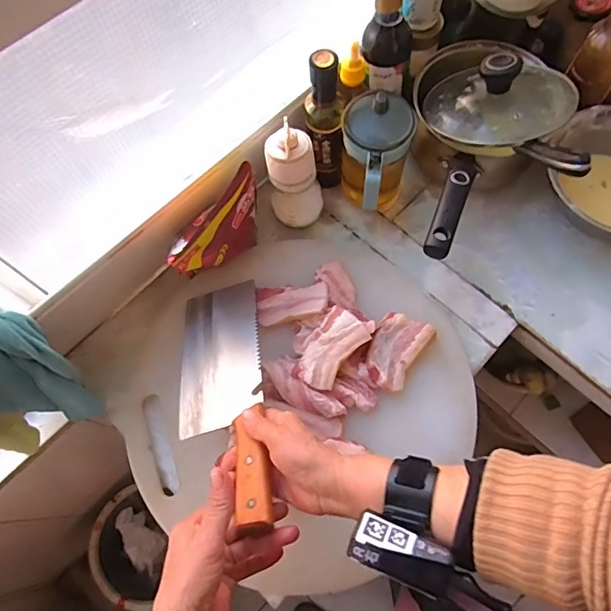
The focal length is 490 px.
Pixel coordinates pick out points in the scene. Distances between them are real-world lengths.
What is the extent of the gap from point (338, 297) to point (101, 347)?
12.67 inches

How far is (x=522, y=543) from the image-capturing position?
0.31 metres

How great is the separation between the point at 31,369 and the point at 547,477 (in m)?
0.49

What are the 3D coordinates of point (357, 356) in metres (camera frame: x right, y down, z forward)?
(0.063, 0.062, 0.594)

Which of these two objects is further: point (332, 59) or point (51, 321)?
point (51, 321)

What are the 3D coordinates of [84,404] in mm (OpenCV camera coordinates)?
(-261, 117, 579)

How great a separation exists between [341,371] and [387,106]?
331 mm

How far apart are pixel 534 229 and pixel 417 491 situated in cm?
46.5

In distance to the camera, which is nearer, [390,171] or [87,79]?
[87,79]

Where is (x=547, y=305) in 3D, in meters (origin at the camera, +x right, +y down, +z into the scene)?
(0.325, 0.000, 0.656)

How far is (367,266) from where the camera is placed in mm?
686

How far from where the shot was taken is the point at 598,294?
25.99 inches

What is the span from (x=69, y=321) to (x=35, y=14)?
0.39 m

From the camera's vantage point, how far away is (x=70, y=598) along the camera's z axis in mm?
1208

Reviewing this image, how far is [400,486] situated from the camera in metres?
0.37

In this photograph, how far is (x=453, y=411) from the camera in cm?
58.5

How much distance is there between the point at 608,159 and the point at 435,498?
598 mm

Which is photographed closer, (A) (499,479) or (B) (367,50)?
(A) (499,479)

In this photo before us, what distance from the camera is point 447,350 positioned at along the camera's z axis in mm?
605

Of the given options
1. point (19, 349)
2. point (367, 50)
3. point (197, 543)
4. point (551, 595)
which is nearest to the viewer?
point (551, 595)

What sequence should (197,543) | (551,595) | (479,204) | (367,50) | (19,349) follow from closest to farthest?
1. (551,595)
2. (197,543)
3. (19,349)
4. (367,50)
5. (479,204)

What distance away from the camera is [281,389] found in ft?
1.88

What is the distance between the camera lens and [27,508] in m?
0.96
